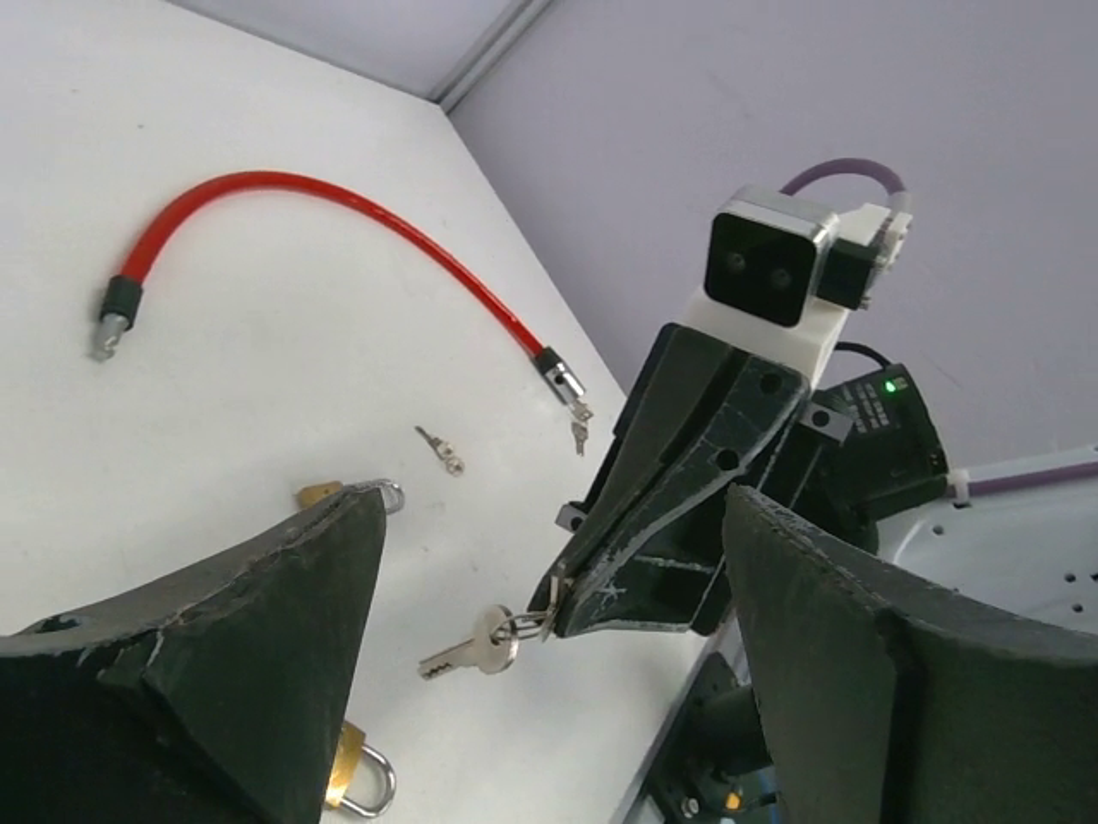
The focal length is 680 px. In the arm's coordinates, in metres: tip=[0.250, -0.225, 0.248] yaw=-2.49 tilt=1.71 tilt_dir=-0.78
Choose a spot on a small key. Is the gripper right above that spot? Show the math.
Small key: at (486, 653)
Going straight down, the gripper lands at: (116, 791)
Gap right in the image ~ 0.033 m
Gap up in the image ~ 0.002 m
Image right, in the arm's axes = (cos(yaw), sin(yaw)) = (cos(-2.49), sin(-2.49)) = (-0.795, -0.606)
Image up, in the arm's axes = (-sin(yaw), cos(yaw)) = (0.606, -0.795)
Move = gap right * image right + gap up * image up = 0.033 * (-0.795, -0.606) + 0.002 * (0.606, -0.795) = (-0.025, -0.022) m
Target = tip + move = (0.250, -0.225) + (-0.025, -0.022) = (0.225, -0.247) m
Length of the move = sqrt((-0.025)**2 + (-0.022)**2) = 0.033 m
Lined up (within 0.02 m)? 0.033 >= 0.02, so no
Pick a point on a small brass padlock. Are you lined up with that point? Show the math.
Small brass padlock: at (355, 745)
Going straight down, the gripper lands at: (116, 791)
Gap right in the image ~ 0.089 m
Gap up in the image ~ 0.044 m
Image right, in the arm's axes = (cos(yaw), sin(yaw)) = (cos(-2.49), sin(-2.49)) = (-0.795, -0.606)
Image up, in the arm's axes = (-sin(yaw), cos(yaw)) = (0.606, -0.795)
Move = gap right * image right + gap up * image up = 0.089 * (-0.795, -0.606) + 0.044 * (0.606, -0.795) = (-0.044, -0.089) m
Target = tip + move = (0.250, -0.225) + (-0.044, -0.089) = (0.206, -0.314) m
Length of the move = sqrt((-0.044)**2 + (-0.089)**2) = 0.099 m
Lined up (within 0.02 m)? 0.099 >= 0.02, so no
